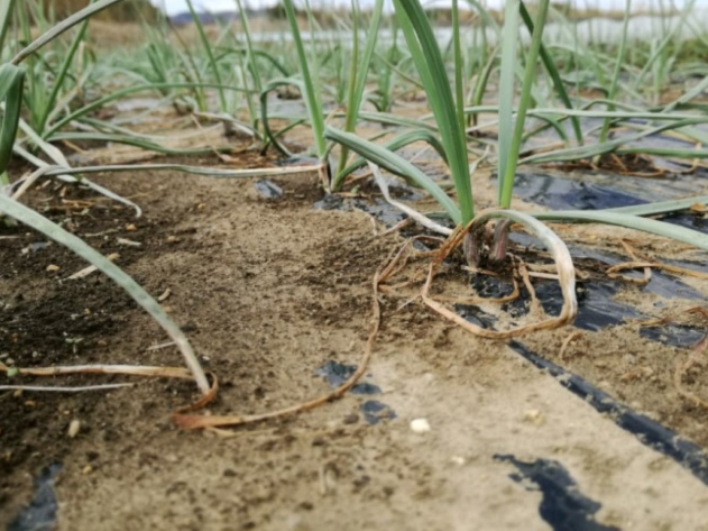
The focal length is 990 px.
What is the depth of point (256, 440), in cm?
47.2
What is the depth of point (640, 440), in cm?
47.8
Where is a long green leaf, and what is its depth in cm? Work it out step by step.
Position in the image: (396, 167)
Endpoints: (327, 126), (469, 219)
Span in the image = √((469 − 327)² + (219 − 126)²) = 170 px
Real span ≈ 11.0 cm
Distance from the camera = focal length × real span ÷ span in the image = 990 × 11.0 ÷ 170 = 64.1 cm
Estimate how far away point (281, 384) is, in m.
0.514
